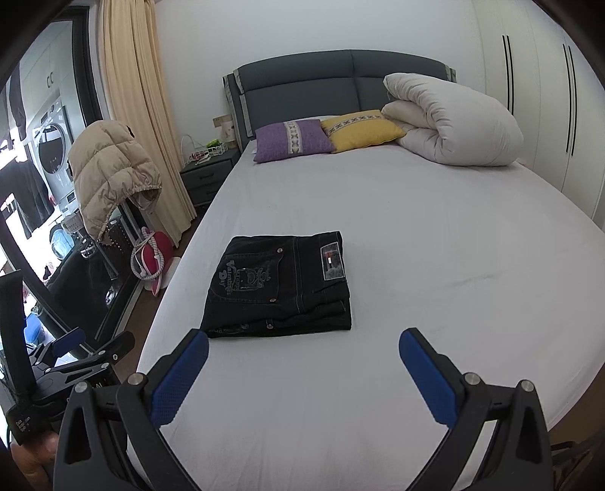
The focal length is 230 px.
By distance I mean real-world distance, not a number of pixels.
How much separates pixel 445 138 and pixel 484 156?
0.699 ft

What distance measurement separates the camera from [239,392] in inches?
11.96

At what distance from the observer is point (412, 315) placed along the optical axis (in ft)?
1.174

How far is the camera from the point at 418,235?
0.504 m

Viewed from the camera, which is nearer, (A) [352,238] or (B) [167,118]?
(A) [352,238]

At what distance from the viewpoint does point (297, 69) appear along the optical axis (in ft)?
4.186

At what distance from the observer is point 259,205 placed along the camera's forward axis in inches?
28.01

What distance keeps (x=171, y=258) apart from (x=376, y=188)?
131.3cm

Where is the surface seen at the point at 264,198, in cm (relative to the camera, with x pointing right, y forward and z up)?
(-12.9, 74.7, 20.7)

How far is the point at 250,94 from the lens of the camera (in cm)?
138.0

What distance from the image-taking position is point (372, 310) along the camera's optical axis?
0.382 metres

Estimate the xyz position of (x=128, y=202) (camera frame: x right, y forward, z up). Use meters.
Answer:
(-0.987, 1.019, 0.331)

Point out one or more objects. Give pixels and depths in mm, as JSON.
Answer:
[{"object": "rolled white duvet", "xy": [450, 120], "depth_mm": 632}, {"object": "rack", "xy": [130, 218], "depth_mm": 1048}, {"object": "nightstand", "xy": [208, 175], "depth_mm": 1559}, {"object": "floor", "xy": [149, 309], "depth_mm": 1192}]

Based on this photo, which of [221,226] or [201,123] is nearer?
[221,226]

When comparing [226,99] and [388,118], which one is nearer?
[388,118]

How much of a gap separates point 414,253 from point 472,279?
14.0 cm

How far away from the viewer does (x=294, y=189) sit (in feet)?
2.508

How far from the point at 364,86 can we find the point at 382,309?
173.4 cm
